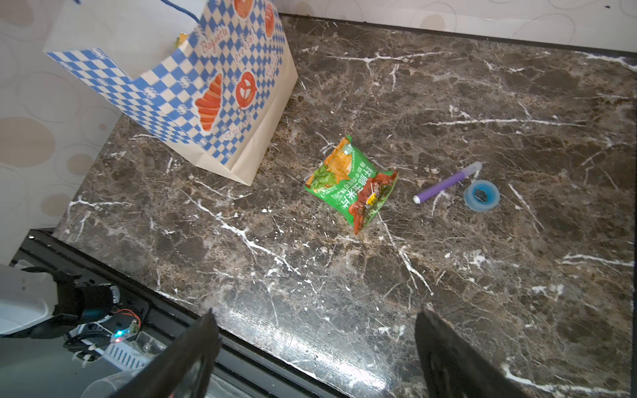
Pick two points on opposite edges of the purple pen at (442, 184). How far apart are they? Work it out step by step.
Actual span ≈ 13.9 cm
Edges: (414, 201), (481, 163)
Span in pixels = √((481 − 414)² + (201 − 163)²) = 77 px
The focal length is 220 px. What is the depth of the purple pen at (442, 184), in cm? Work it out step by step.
Depth = focal length × actual span ÷ span in pixels = 220 × 13.9 ÷ 77 = 39.7 cm
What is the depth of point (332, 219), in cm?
43.5
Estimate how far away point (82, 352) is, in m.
0.438
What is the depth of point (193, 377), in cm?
8.1
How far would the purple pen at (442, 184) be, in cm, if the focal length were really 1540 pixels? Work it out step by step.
Depth = focal length × actual span ÷ span in pixels = 1540 × 13.9 ÷ 77 = 278.0 cm
